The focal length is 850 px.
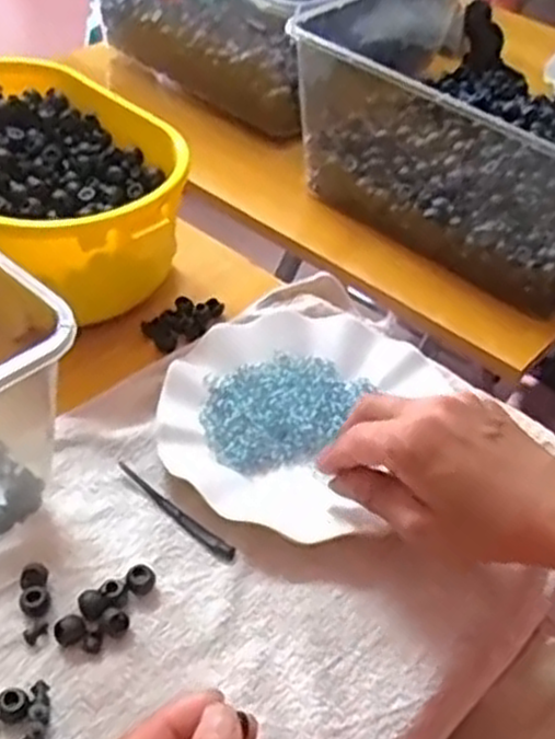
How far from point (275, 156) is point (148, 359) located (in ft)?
0.995

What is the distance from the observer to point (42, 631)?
0.429 m

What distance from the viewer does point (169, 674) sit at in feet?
1.370

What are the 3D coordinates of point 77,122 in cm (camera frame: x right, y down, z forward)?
(-15.2, -18.7, 64.9)

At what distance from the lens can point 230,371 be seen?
0.554 meters

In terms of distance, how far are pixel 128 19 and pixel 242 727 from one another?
2.354ft

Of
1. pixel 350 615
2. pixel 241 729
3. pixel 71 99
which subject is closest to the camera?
pixel 241 729

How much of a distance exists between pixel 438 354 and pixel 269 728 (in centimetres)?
34.3

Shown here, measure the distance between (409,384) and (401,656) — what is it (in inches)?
7.70

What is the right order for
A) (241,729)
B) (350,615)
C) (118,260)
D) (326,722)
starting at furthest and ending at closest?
(118,260) > (350,615) > (326,722) > (241,729)

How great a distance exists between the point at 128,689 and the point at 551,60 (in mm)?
935

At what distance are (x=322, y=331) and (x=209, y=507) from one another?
0.550ft

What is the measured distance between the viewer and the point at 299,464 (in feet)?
1.698

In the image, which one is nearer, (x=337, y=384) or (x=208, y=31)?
(x=337, y=384)

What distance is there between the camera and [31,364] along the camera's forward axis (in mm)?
369

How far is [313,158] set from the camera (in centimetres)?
73.1

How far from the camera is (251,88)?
78.2cm

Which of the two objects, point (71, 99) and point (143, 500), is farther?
point (71, 99)

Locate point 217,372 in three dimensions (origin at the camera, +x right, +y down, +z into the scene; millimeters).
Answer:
(-39, 2, 550)

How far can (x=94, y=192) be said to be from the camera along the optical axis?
2.014 ft

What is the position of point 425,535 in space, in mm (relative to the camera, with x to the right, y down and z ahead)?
(74, 83, 419)

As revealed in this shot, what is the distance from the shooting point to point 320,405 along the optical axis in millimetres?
542
